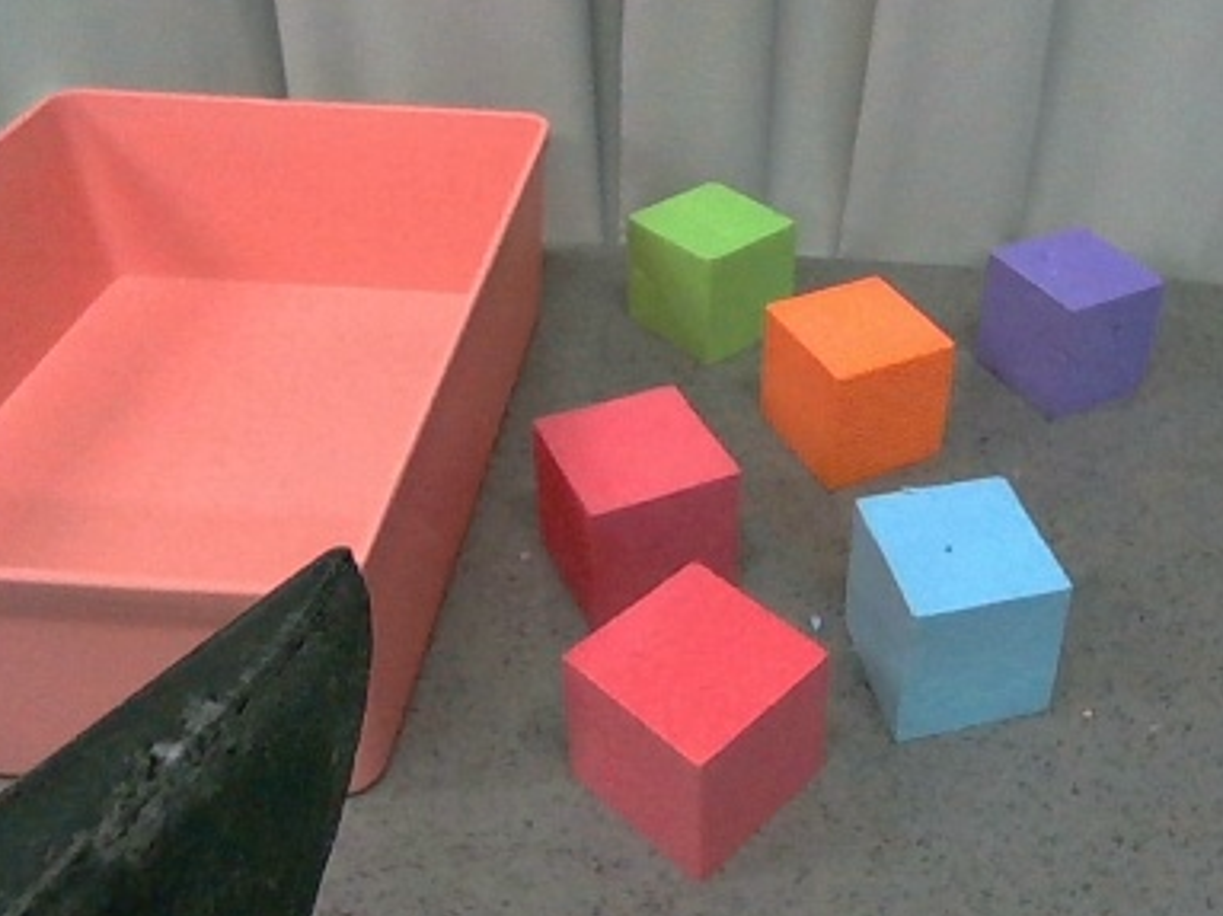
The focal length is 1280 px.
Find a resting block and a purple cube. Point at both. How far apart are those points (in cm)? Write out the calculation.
Resting block: pixel (857, 365), depth ≈ 52.6 cm
Purple cube: pixel (1071, 307), depth ≈ 57.4 cm
Gap across the image ≈ 10.3 cm
Depth gap = 57.4 - 52.6 = 4.8 cm
Straight-line distance = √(gap across the image² + depth gap²) = √(10.3² + 4.8²) = 11.4 cm
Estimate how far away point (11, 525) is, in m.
0.506
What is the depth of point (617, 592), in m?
0.465
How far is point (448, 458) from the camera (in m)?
0.462
